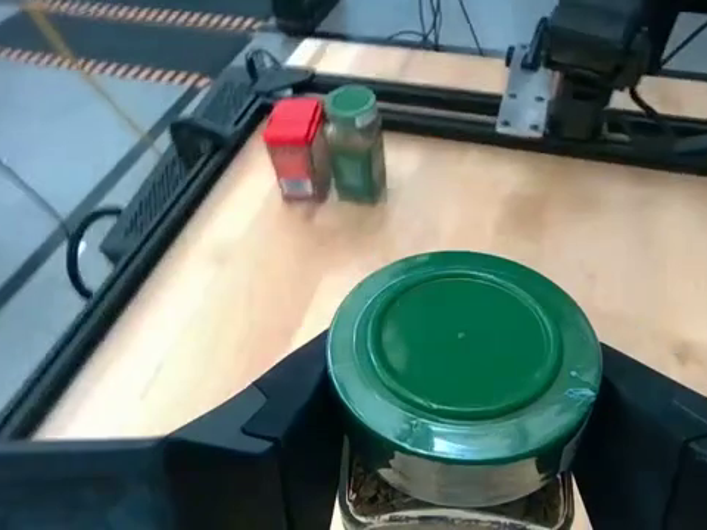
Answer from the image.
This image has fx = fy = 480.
Looking at the point at 25,114 and the point at 296,59, what sits nearer the lens is the point at 296,59.
Checking the point at 287,304 against the point at 473,93, the one with less depth is the point at 287,304.
Comparing the point at 629,61 and the point at 445,382, the more distant object is the point at 629,61.
